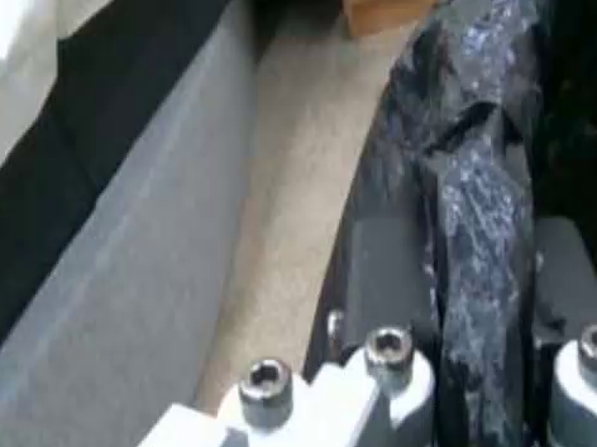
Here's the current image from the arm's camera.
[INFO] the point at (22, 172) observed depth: 0.534 m
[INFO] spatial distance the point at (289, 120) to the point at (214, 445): 0.992 m
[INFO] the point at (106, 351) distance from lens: 0.572 m
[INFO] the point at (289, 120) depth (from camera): 1.064 m
